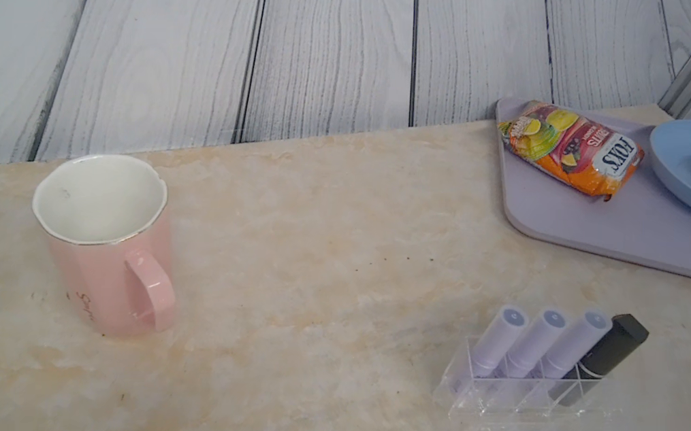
The distance between the lens and the point at (x=276, y=335) is 35 centimetres.
In the depth comparison of the point at (x=346, y=100) and the point at (x=606, y=364), the closer one is the point at (x=606, y=364).
The estimated depth of the point at (x=246, y=332) from the camera is 34 centimetres.
From the viewpoint, the point at (x=286, y=121) is farther than the point at (x=69, y=151) by approximately 11 centimetres.
The photo places the point at (x=437, y=156) at a depth of 58 centimetres.
The straight-line distance between the point at (x=346, y=100) and the point at (x=69, y=151) is 32 centimetres.
